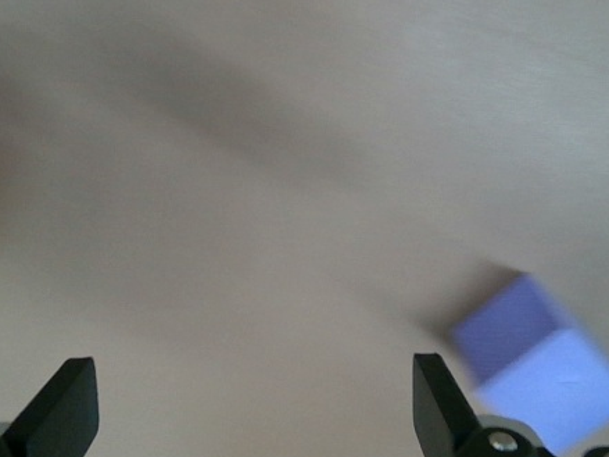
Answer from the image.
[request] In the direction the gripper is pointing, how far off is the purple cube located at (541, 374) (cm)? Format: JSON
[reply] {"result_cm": 10.7}
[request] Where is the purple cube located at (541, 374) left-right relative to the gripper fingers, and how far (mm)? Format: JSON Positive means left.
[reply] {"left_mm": -143}
